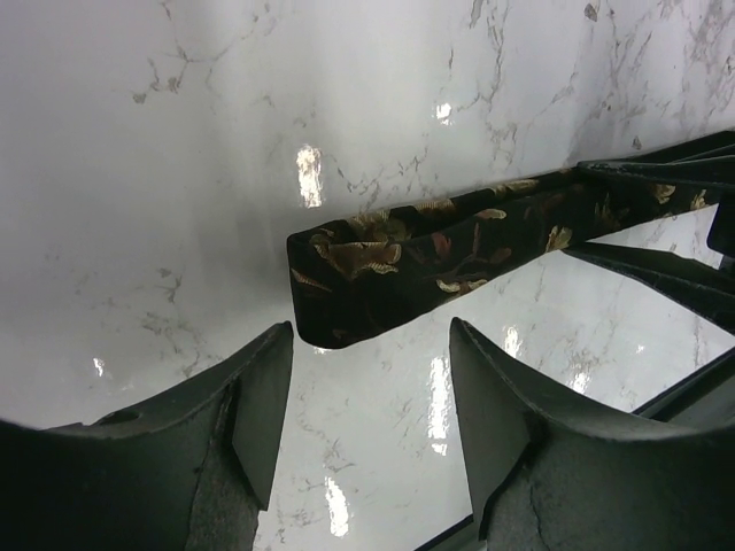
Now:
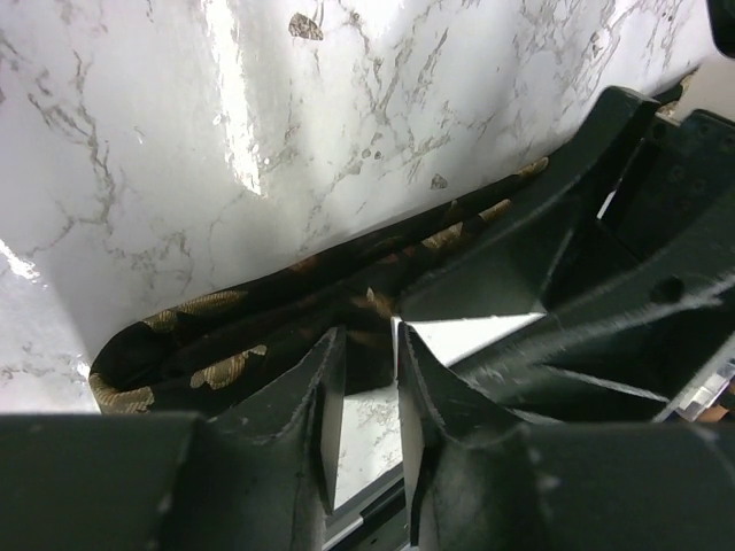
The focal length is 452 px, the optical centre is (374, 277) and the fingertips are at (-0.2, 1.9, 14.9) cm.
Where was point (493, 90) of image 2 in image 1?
[671, 81]
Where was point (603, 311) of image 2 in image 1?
out of view
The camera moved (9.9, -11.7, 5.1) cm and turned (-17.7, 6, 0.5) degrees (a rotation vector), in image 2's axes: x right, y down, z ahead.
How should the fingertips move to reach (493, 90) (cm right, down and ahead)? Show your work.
Match in image 1: (671, 81)
Lens distortion: small
Without the rotation = (671, 81) rotated by (17.7, -6, -0.5) degrees = (657, -98)
Disparity in y = -98 - 90 = -188 px
Pixels from centre = -98 - 277 = -375 px
Depth = (focal length × move down - pixels from centre × move ahead) / disparity = (452 × (-11.7) - (-375) × 5.1) / (-188) = (-5288.4 - (-1912.5)) / (-188) = -3375.9 / (-188) = 18.0 cm
Right of the camera = (x - centre x) × depth / focal length = (493 - 374) × 18.0 / 452 = 4.7 cm
Down from the camera = (y - centre y) × depth / focal length = (90 - 277) × 18.0 / 452 = -7.4 cm
From the fingertips = (right, down, depth) - fingertips = (4.7, -7.4, 18.0) - (-0.2, 1.9, 14.9) = (4.9, -9.3, 3.1) cm
Is that point where the fingertips would close? no
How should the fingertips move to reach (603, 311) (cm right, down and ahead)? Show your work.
Match in image 1: out of view, so can't triangulate
Estimated depth ≈ 13.5 cm
Right of the camera = (x - centre x) × depth / focal length = (603 - 374) × 13.5 / 452 = 6.8 cm
Down from the camera = (y - centre y) × depth / focal length = (311 - 277) × 13.5 / 452 = 1.0 cm
From the fingertips = (right, down, depth) - fingertips = (6.8, 1.0, 13.5) - (-0.2, 1.9, 14.9) = (7.0, -0.9, -1.4) cm
Is that point where the fingertips would close? no
